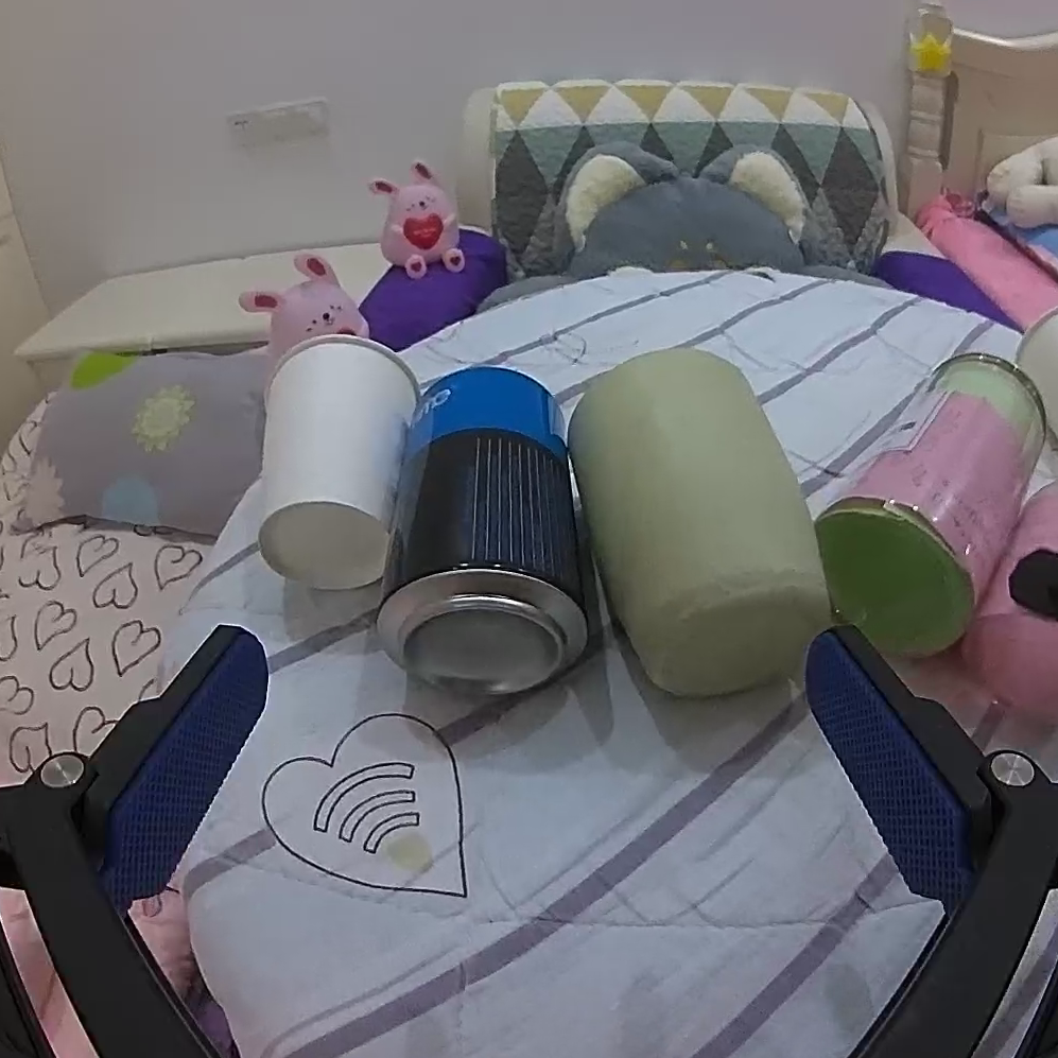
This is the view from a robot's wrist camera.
**Suppose a light puff of air blows the pale green cup @ <690, 518> slightly toward the camera's left. Do the pale green cup @ <690, 518> and the pink-green bottle @ <934, 509> end up further apart or closer together?
[a] closer together
[b] further apart**
[b] further apart

**If I exchange the positions of the white paper cup @ <330, 475> and the pink-green bottle @ <934, 509>, which way does the pink-green bottle @ <934, 509> travel in this photo, left or right?
[a] right
[b] left**
[b] left

**If the robot shifts sideways to the camera's right, does it go away from or toward the pale green cup @ <690, 518>?
[a] toward
[b] away from**
[a] toward

**Reading the picture like a line of English text, which of the short pink cup @ <1039, 662> or the blue-black can @ <483, 530> would you reach last?
[a] the blue-black can
[b] the short pink cup**
[b] the short pink cup

**Suppose a sound pulse were emitted from the camera. Which would it hit later, the short pink cup @ <1039, 662> or the white paper cup @ <330, 475>?
[a] the short pink cup
[b] the white paper cup**
[b] the white paper cup

